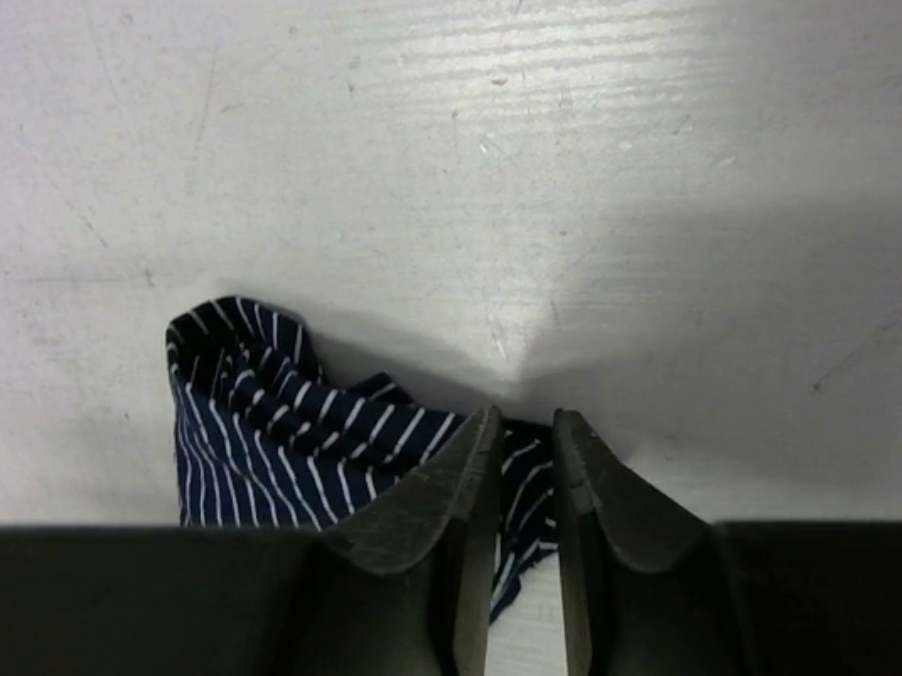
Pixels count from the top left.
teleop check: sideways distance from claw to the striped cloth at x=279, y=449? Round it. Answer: Left by 6 cm.
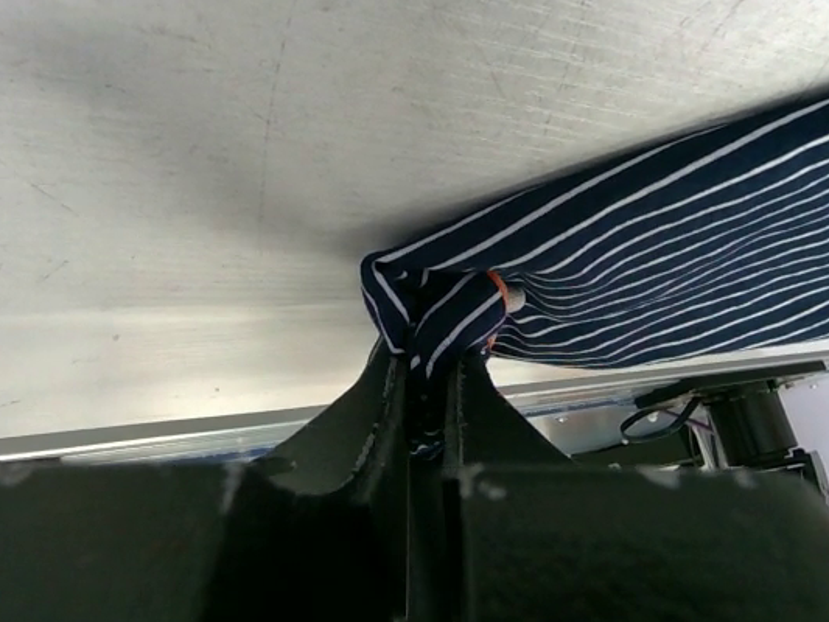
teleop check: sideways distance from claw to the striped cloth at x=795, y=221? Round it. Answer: Right by 8 cm.
